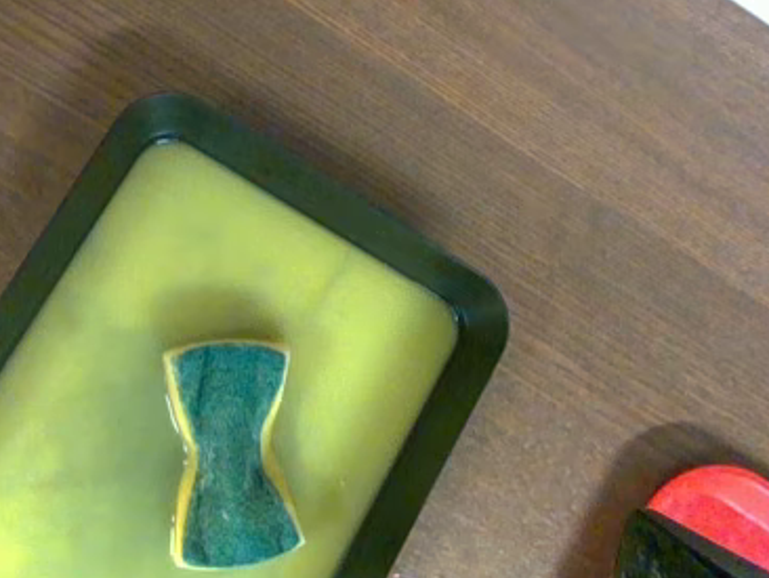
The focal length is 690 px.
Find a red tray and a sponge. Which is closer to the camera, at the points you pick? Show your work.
Red tray: at (719, 499), depth ≈ 34.1 cm
Sponge: at (234, 530), depth ≈ 27.7 cm
Depths: 27.7 < 34.1
Answer: sponge
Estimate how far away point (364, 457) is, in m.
0.32
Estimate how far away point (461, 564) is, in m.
0.32
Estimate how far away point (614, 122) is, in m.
0.36
